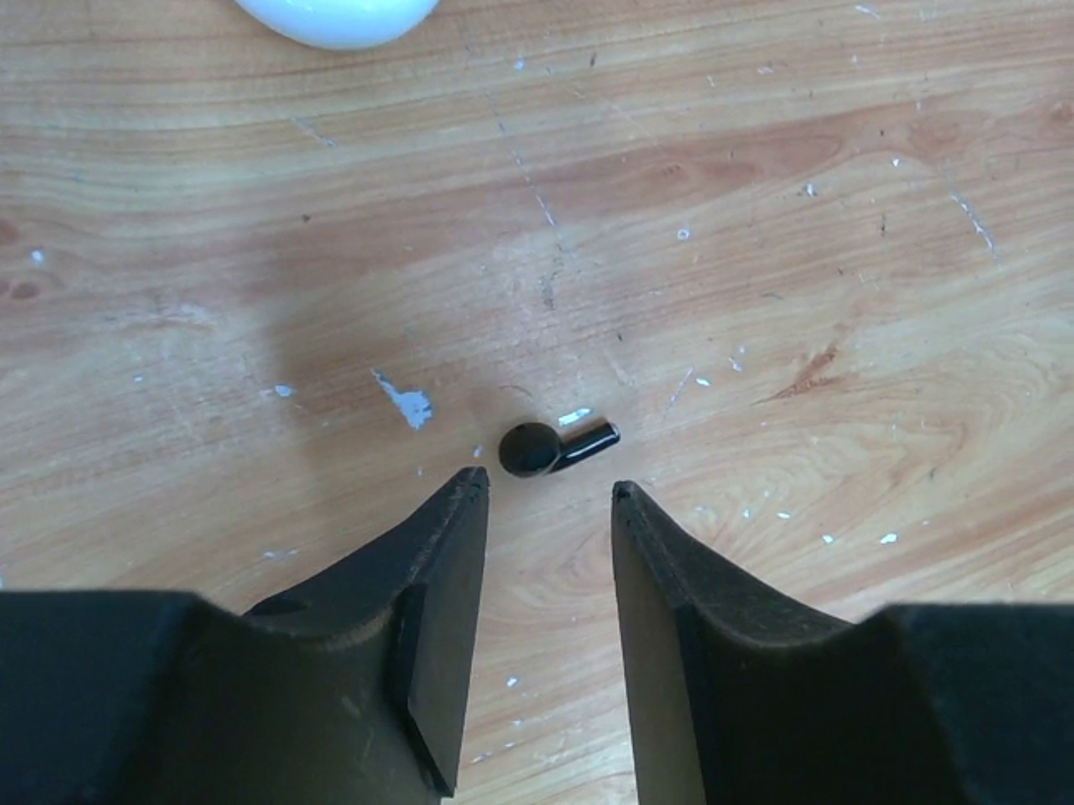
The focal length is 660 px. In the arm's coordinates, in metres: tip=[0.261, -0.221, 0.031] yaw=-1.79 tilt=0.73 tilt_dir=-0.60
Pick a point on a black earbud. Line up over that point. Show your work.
Black earbud: at (531, 448)
Where the gripper would land: (523, 468)
Offset right in the image ≈ 0.002 m
Offset up in the image ≈ 0.005 m
Image right, in the arm's axes = (cos(yaw), sin(yaw)) = (cos(-1.79), sin(-1.79)) = (-0.217, -0.976)
Image up, in the arm's axes = (-sin(yaw), cos(yaw)) = (0.976, -0.217)
Move = offset right · image right + offset up · image up = 0.002 · (-0.217, -0.976) + 0.005 · (0.976, -0.217) = (0.004, -0.003) m
New position = tip + move = (0.261, -0.221) + (0.004, -0.003) = (0.265, -0.224) m
Distance to move = √(0.004² + (-0.003)²) = 0.005 m
Lined up already (within 0.02 m)? 0.005 < 0.02, so yes
